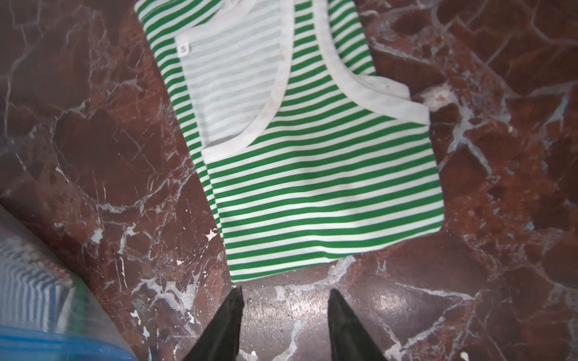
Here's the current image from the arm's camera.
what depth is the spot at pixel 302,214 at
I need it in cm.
approx. 18.1 centimetres

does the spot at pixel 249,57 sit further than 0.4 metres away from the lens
no

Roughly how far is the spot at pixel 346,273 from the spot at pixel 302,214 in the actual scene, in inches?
approx. 2.6 inches

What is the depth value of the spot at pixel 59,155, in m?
approx. 0.261 metres

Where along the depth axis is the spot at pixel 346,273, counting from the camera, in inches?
approx. 7.3 inches

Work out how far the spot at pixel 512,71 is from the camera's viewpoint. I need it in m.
approx. 0.155 metres

